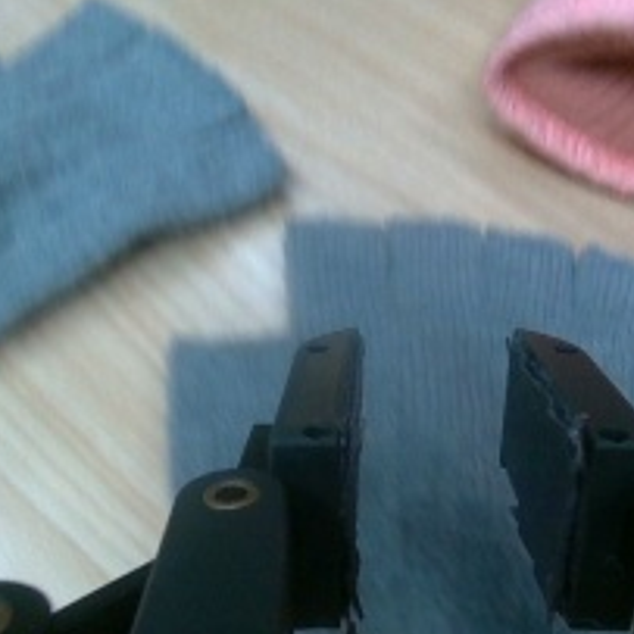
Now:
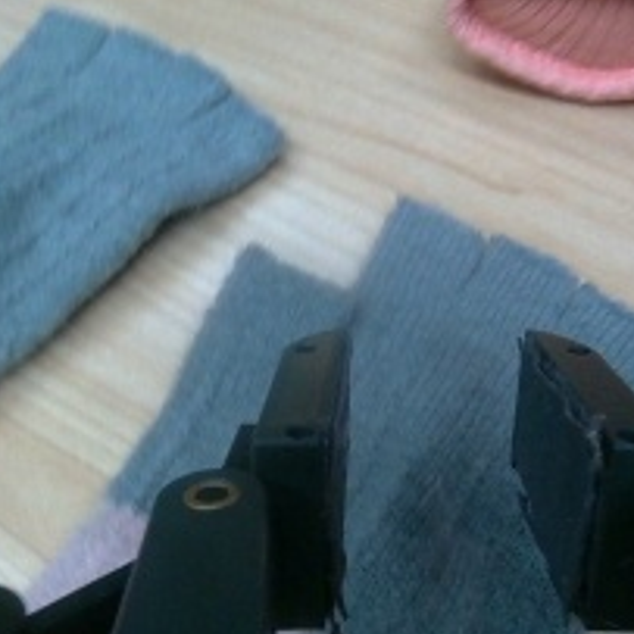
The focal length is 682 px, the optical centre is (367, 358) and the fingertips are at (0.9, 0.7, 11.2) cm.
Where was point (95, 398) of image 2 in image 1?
[30, 407]
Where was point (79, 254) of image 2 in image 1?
[45, 256]
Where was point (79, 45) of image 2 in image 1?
[110, 37]
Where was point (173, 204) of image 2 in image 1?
[152, 221]
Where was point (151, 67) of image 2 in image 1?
[174, 73]
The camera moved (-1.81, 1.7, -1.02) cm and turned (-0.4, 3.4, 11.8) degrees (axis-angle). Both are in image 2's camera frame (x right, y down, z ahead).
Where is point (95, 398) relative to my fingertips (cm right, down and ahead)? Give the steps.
Match in image 1: (30, 407)
Lens distortion: small
Corrected for the turn = (30, 407) rotated by (0.4, -3.4, -11.8) degrees = (-4, 478)
Disparity in x = -4 − 95 = -99 px
Pixels from centre = -4 − 367 = -371 px
Depth = (focal length × move right − pixels from centre × move ahead) ÷ disparity = (682 × (-1.81) − (-371) × (-1.02)) ÷ (-99) = (-1234.42 − 378.42) ÷ (-99) = -1612.84 ÷ (-99) = 16.3 cm
Right of the camera = (x − centre x) × depth ÷ focal length = (95 − 367) × 16.3 ÷ 682 = -6.5 cm
Down from the camera = (y − centre y) × depth ÷ focal length = (398 − 358) × 16.3 ÷ 682 = 1.0 cm
From the fingertips = (right, down, depth) − fingertips = (-6.5, 1.0, 16.3) − (0.9, 0.7, 11.2) = (-7.4, 0.3, 5.1) cm
Between the fingers? no
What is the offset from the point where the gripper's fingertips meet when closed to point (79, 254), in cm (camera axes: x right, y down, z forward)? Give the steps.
Match in image 1: (45, 256)
Lens distortion: small
Corrected for the turn = (45, 256) rotated by (0.4, -3.4, -11.8) degrees = (-21, 322)
Disparity in x = -21 − 79 = -100 px
Pixels from centre = -21 − 367 = -388 px
Depth = (focal length × move right − pixels from centre × move ahead) ÷ disparity = (682 × (-1.81) − (-388) × (-1.02)) ÷ (-100) = (-1234.42 − 395.76) ÷ (-100) = -1630.18 ÷ (-100) = 16.3 cm
Right of the camera = (x − centre x) × depth ÷ focal length = (79 − 367) × 16.3 ÷ 682 = -6.9 cm
Down from the camera = (y − centre y) × depth ÷ focal length = (254 − 358) × 16.3 ÷ 682 = -2.5 cm
From the fingertips = (right, down, depth) − fingertips = (-6.9, -2.5, 16.3) − (0.9, 0.7, 11.2) = (-7.8, -3.2, 5.1) cm
Between the fingers? no
